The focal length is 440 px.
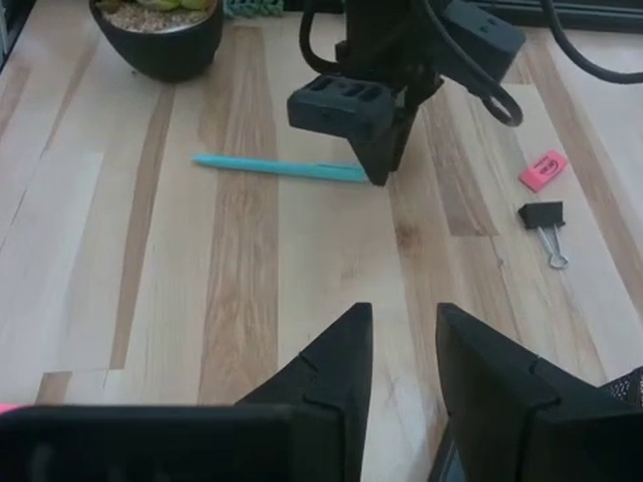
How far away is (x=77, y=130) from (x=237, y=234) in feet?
0.544

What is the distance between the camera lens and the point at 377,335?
28.6cm

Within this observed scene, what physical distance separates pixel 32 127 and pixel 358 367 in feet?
1.288

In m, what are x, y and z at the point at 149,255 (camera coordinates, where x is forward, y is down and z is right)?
(0.311, 0.010, -0.118)

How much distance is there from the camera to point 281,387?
2.54 inches

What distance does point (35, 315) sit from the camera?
285 mm

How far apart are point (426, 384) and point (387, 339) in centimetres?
3.8

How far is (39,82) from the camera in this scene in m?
0.394

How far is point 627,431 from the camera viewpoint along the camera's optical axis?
3.7cm

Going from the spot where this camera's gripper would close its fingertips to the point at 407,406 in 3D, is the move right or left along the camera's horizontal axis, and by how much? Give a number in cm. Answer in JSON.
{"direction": "right", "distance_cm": 3.2}

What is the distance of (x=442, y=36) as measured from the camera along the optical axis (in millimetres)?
249

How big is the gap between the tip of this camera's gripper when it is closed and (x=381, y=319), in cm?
18.9

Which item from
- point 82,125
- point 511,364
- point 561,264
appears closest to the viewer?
point 511,364

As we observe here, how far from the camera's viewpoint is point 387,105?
0.240 m

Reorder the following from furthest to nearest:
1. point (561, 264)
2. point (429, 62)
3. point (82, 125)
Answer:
point (82, 125) > point (561, 264) > point (429, 62)

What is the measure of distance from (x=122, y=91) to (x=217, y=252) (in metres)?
0.188

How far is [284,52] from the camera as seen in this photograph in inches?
17.15

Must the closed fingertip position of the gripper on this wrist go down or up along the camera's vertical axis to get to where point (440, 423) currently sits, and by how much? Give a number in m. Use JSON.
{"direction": "down", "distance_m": 0.092}

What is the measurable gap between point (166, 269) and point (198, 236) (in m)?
0.033

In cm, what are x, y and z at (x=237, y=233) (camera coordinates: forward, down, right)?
(32.4, -0.5, -6.0)

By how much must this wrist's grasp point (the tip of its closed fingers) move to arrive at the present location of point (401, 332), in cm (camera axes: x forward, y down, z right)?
(18.0, 4.2, 3.3)

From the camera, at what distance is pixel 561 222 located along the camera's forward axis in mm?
333

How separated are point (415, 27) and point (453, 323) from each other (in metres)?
0.221

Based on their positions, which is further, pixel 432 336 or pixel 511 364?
pixel 432 336

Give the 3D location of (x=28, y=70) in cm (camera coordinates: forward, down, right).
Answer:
(40.1, -14.8, -25.3)

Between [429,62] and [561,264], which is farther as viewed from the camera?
[561,264]
